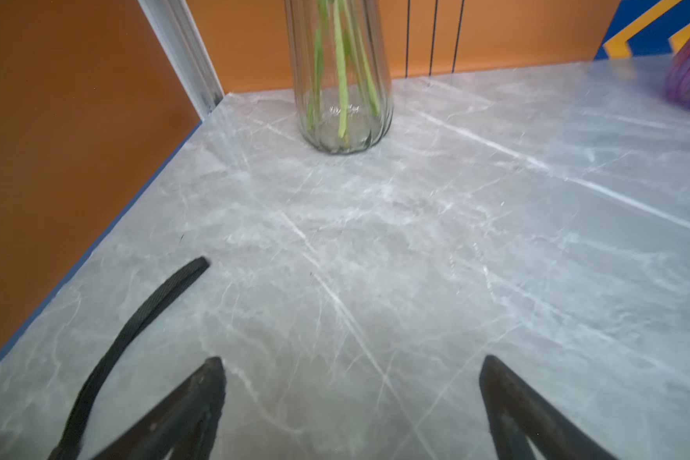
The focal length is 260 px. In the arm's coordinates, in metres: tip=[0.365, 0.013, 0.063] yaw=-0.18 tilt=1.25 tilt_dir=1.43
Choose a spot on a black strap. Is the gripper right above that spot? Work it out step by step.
Black strap: pixel (142, 320)
Where the gripper would land: (361, 408)
Offset right in the image ≈ -0.140 m
Offset up in the image ≈ 0.049 m
Image right, in the arm's axes = (cos(yaw), sin(yaw)) = (cos(-0.18), sin(-0.18)) = (0.984, -0.179)
Image up, in the arm's axes = (-sin(yaw), cos(yaw)) = (0.179, 0.984)
Move = offset right × image right + offset up × image up = -0.140 × (0.984, -0.179) + 0.049 × (0.179, 0.984) = (-0.129, 0.073) m
Target = tip + move = (0.365, 0.013) + (-0.129, 0.073) = (0.236, 0.086) m
Length of the move = √((-0.129)² + 0.073²) = 0.148 m
Lined up (within 0.02 m)? 0.148 ≥ 0.02, so no
